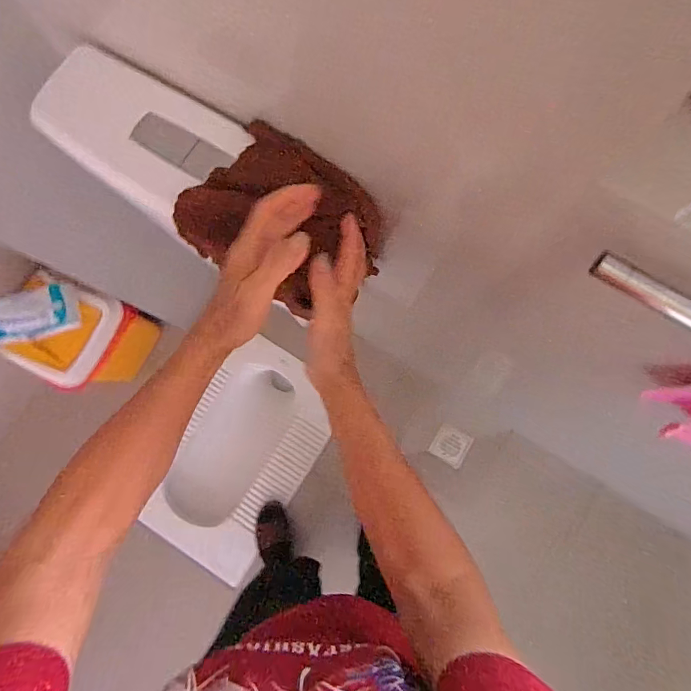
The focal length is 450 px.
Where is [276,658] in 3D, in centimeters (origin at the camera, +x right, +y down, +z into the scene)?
(-5.3, 24.1, 36.6)

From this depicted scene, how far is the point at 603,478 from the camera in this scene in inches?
40.81

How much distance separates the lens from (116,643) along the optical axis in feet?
3.758

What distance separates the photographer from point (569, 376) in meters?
1.069

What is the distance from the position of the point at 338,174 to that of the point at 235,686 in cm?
41.1

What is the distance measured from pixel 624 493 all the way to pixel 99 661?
1266mm

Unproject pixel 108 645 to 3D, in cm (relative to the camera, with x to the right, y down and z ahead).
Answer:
(-56.8, 71.3, 114.1)

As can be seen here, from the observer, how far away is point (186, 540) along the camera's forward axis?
1.256 metres

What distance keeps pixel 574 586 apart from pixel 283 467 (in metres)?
0.785

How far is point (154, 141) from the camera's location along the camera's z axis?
452mm

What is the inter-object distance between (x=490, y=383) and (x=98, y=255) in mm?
1025

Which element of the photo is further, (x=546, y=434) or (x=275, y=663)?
(x=546, y=434)

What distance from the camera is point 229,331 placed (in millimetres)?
342

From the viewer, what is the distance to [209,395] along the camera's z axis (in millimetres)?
1313

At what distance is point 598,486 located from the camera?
1.046 meters

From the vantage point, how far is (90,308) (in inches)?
39.05

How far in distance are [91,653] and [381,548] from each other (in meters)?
1.130

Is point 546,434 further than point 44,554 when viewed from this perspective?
Yes

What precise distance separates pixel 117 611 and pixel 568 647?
1078mm

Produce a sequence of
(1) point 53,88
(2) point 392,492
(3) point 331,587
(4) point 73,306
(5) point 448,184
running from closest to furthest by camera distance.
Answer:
(2) point 392,492 → (1) point 53,88 → (5) point 448,184 → (4) point 73,306 → (3) point 331,587

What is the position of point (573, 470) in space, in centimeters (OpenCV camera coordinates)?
(55.5, 30.0, 110.2)

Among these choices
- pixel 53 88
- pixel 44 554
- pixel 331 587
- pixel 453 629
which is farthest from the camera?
pixel 331 587
